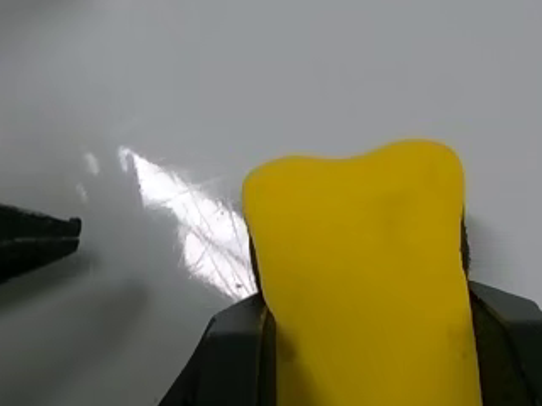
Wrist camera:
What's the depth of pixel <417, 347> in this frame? approx. 9 centimetres
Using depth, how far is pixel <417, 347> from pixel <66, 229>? approx. 6 centimetres
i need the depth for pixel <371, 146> approx. 13 centimetres
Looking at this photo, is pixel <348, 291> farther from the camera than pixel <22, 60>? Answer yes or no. no
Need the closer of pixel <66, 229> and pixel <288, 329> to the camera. pixel <288, 329>
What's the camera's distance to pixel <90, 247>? approx. 13 centimetres
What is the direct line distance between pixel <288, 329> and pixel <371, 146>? approx. 5 centimetres
